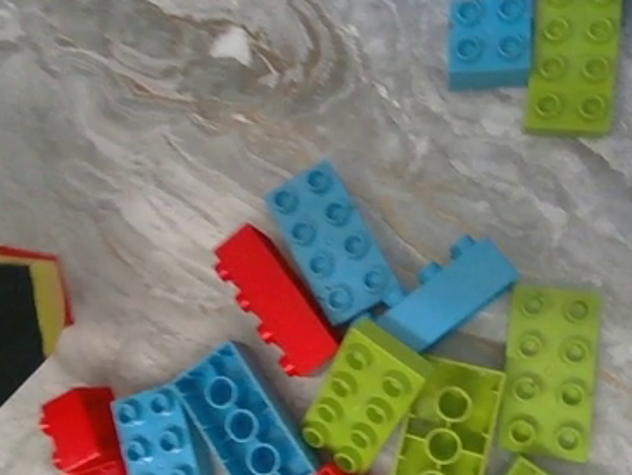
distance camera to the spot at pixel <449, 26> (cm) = 28.7
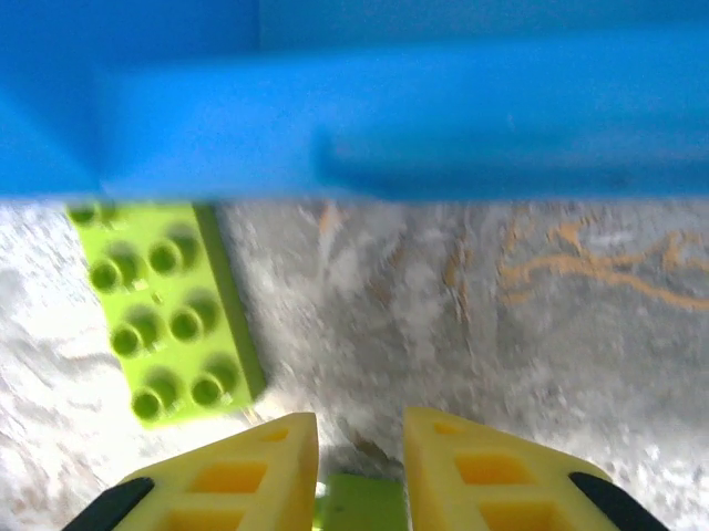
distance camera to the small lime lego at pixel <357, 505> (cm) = 9.9
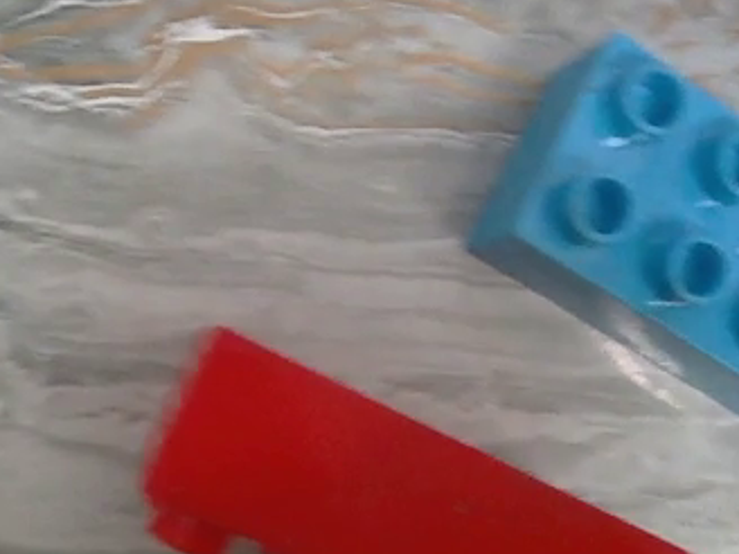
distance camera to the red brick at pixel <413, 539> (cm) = 9.6
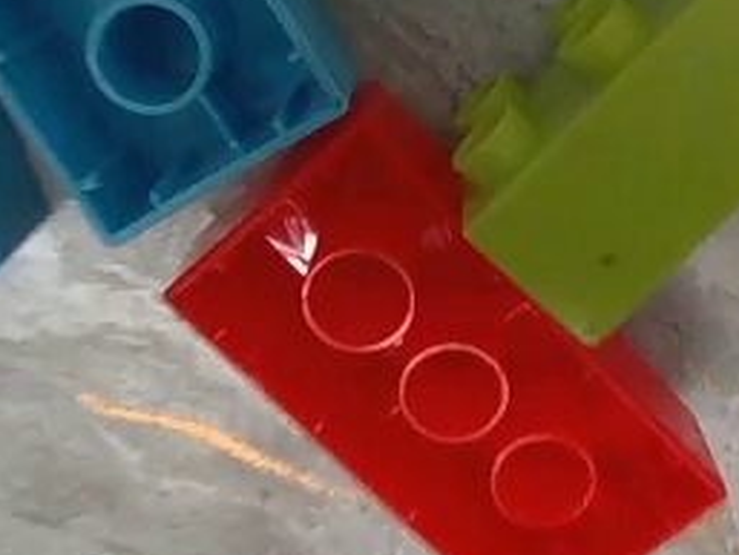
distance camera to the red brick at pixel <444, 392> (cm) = 13.3
